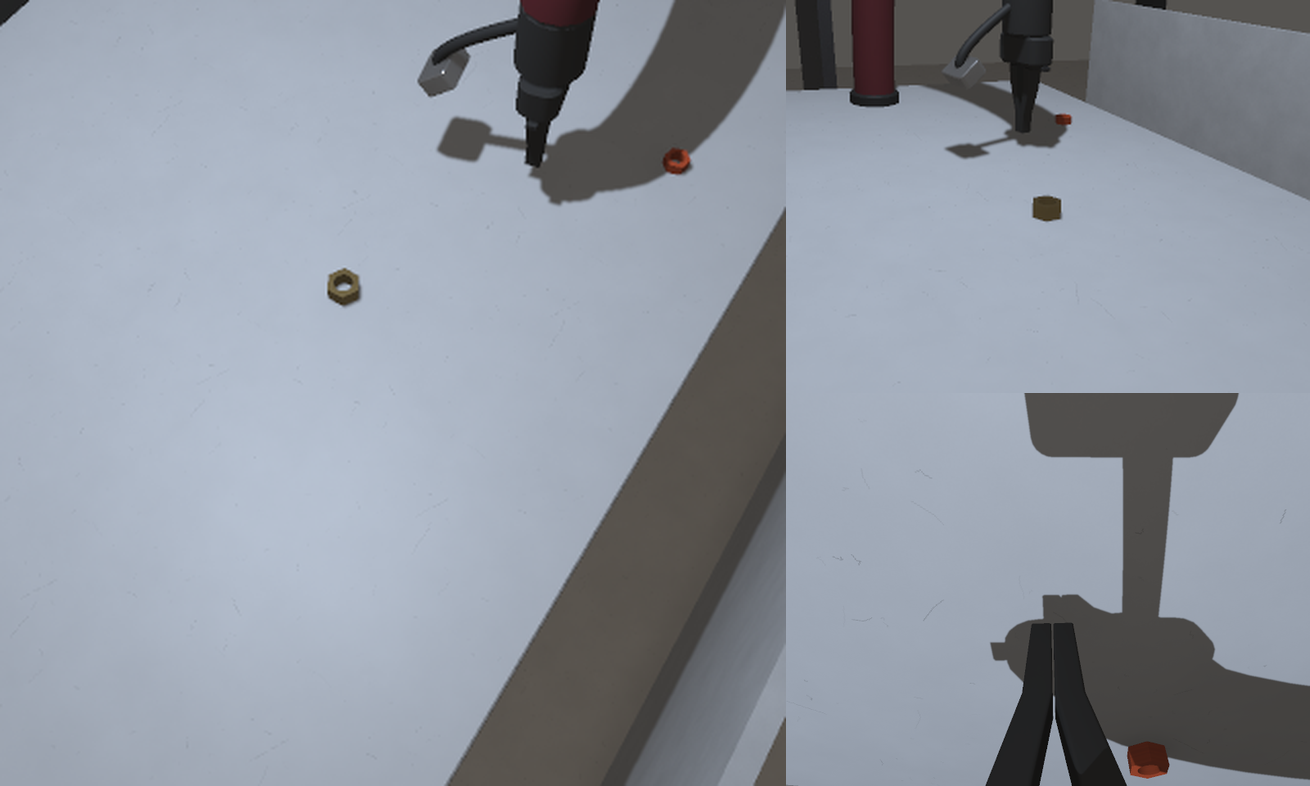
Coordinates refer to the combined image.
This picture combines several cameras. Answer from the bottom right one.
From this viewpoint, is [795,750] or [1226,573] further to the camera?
[795,750]

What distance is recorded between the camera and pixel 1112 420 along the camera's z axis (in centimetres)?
10.2

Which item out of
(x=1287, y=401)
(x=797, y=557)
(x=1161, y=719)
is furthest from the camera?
(x=1161, y=719)

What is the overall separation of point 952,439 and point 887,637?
10.6 centimetres

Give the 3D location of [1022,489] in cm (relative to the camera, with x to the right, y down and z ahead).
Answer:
(-0.9, -3.5, 11.7)

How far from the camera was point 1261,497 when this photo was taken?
0.387 feet

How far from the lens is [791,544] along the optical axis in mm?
132

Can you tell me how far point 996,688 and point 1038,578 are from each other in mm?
86

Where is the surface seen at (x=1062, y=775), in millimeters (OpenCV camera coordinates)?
(12, 153, 273)

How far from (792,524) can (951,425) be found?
0.075 m

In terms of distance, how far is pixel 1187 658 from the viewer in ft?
0.576

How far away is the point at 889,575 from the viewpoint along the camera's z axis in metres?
0.142

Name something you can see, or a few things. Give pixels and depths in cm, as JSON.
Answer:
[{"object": "nut", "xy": [1147, 757], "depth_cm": 22.6}]

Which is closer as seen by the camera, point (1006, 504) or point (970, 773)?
point (1006, 504)

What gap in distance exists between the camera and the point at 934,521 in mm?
125

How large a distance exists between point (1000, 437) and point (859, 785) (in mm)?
322

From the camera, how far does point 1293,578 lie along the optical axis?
0.463 feet

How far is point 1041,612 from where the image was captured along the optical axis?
0.155 meters
